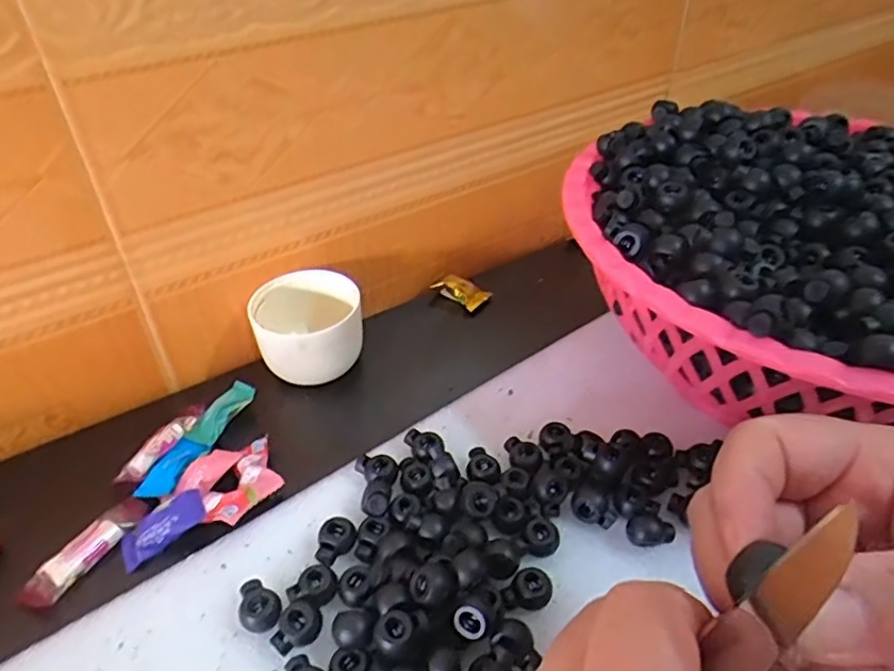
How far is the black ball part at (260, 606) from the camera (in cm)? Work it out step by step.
Opposite edges: (257, 579), (257, 633)
True size ≈ 2.4 cm
Size in pixels = 633 - 579 = 54 px
Focal length ≈ 650 px
Distance from the camera = focal length × true size / size in pixels = 650 × 2.4 / 54 = 28.9 cm
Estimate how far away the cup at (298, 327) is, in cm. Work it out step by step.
Opposite edges: (305, 269), (305, 386)
True size ≈ 7.6 cm
Size in pixels = 386 - 269 = 117 px
Distance from the camera = focal length × true size / size in pixels = 650 × 7.6 / 117 = 42.2 cm
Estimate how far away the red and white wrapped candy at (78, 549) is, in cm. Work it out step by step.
Opposite edges: (25, 606), (137, 498)
True size ≈ 7.7 cm
Size in pixels = √((137 - 25)² + (606 - 498)²) = 156 px
Distance from the camera = focal length × true size / size in pixels = 650 × 7.7 / 156 = 32.1 cm
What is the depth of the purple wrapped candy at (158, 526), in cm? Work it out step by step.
Opposite edges: (122, 556), (203, 497)
True size ≈ 5.0 cm
Size in pixels = √((203 - 122)² + (556 - 497)²) = 100 px
Distance from the camera = focal length × true size / size in pixels = 650 × 5.0 / 100 = 32.5 cm
